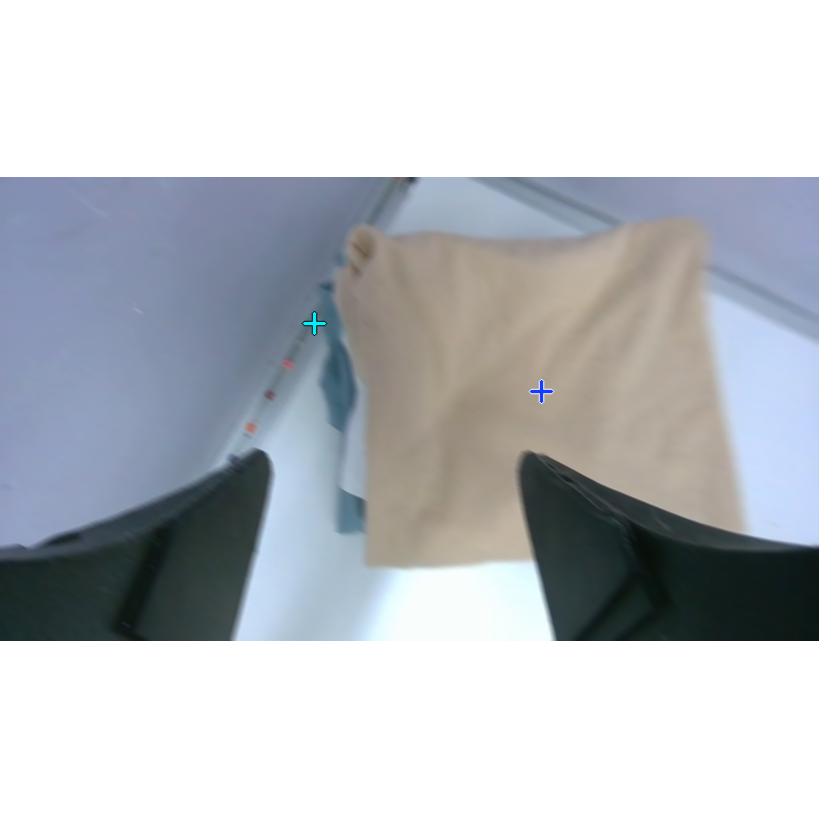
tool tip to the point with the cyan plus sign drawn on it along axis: 25.8 centimeters
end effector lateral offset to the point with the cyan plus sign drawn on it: 9.2 centimeters to the left
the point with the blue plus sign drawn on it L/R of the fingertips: Right
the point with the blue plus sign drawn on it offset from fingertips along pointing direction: 10.4 centimeters
